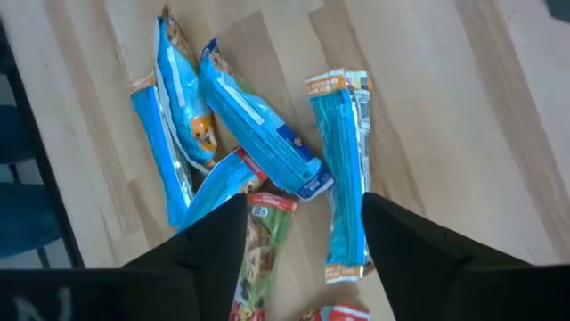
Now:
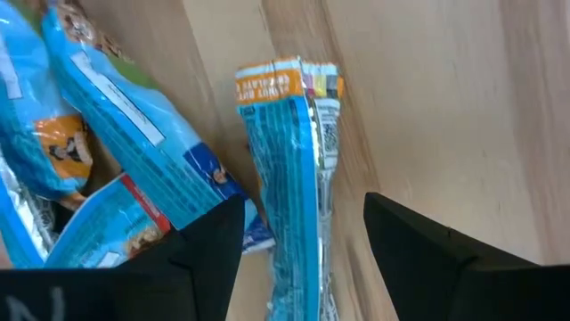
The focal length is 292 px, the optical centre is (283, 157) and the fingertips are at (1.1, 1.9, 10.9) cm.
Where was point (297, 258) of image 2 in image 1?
[348, 185]
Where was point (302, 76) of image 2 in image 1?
[345, 78]
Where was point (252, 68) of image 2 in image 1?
[315, 76]
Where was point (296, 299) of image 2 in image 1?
[348, 214]
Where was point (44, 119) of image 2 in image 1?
[195, 118]
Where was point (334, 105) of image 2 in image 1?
[366, 93]
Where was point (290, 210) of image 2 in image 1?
[342, 155]
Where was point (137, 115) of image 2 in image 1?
[249, 108]
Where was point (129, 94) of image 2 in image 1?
[245, 97]
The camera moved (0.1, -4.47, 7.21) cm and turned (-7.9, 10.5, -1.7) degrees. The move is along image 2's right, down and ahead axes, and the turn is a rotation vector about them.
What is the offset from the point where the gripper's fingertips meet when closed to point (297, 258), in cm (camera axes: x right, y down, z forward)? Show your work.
Match in image 1: (348, 185)
Lens distortion: small
Corrected for the turn = (348, 185) rotated by (7.9, -10.5, 1.7) degrees = (293, 145)
Parallax in y = 145 - 258 = -113 px
Pixels from centre = 145 - 157 = -12 px
Depth = (focal length * move down - pixels from centre * move ahead) / parallax = (292 * (-4.47) - (-12) * 7.21) / (-113) = (-1305.24 - (-86.52)) / (-113) = -1218.72 / (-113) = 10.8 cm
Right of the camera = (x - centre x) * depth / focal length = (297 - 283) * 10.8 / 292 = 0.5 cm
Down from the camera = (y - centre y) * depth / focal length = (258 - 157) * 10.8 / 292 = 3.7 cm
Offset = (right, down, depth) - fingertips = (0.5, 3.7, 10.8) - (1.1, 1.9, 10.9) = (-0.6, 1.8, -0.1) cm
Would closing now pinch that exact spot? maybe
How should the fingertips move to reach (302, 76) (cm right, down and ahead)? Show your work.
Match in image 1: (345, 78)
Lens distortion: small
Corrected for the turn = (345, 78) rotated by (7.9, -10.5, 1.7) degrees = (295, 36)
Parallax in y = 36 - 76 = -40 px
Pixels from centre = 36 - 157 = -121 px
Depth = (focal length * move down - pixels from centre * move ahead) / parallax = (292 * (-4.47) - (-121) * 7.21) / (-40) = (-1305.24 - (-872.41)) / (-40) = -432.83 / (-40) = 10.8 cm
Right of the camera = (x - centre x) * depth / focal length = (302 - 283) * 10.8 / 292 = 0.7 cm
Down from the camera = (y - centre y) * depth / focal length = (76 - 157) * 10.8 / 292 = -3.0 cm
Offset = (right, down, depth) - fingertips = (0.7, -3.0, 10.8) - (1.1, 1.9, 10.9) = (-0.4, -4.9, -0.1) cm
Would closing now pinch that exact spot? no
